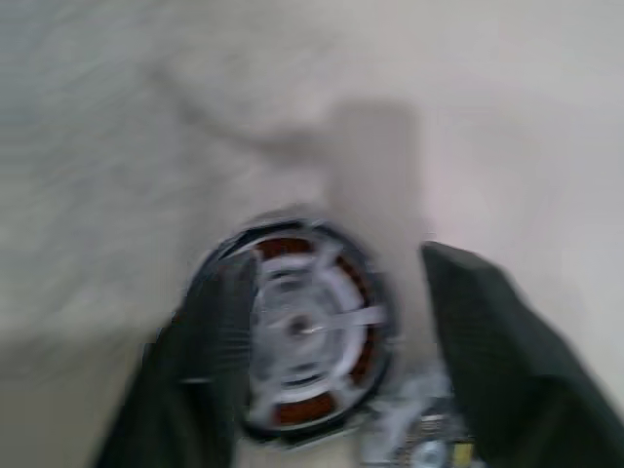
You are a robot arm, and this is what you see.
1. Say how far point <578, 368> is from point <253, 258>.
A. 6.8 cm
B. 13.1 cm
A
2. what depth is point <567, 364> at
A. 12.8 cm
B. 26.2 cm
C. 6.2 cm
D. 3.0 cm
C
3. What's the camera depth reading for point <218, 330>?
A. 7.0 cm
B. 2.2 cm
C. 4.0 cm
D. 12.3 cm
A
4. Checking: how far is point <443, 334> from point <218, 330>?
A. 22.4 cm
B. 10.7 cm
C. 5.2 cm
C
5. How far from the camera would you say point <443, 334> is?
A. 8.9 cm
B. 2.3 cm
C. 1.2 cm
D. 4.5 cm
A
